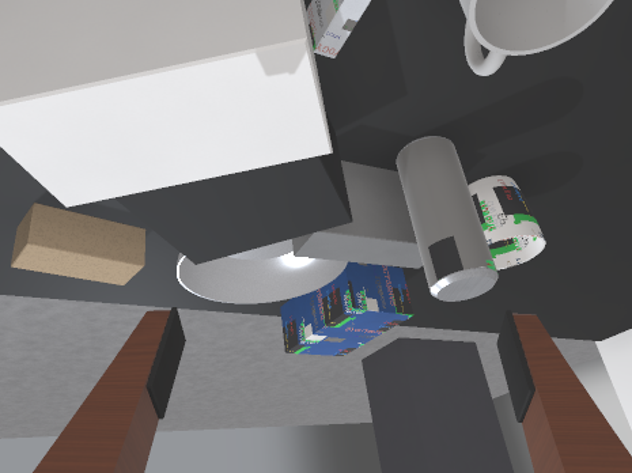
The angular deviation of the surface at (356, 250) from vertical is 90 degrees.
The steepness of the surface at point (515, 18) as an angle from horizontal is 88 degrees.
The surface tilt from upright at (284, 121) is 90 degrees.
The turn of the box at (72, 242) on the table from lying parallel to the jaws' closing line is 42 degrees.
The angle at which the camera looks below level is 29 degrees.
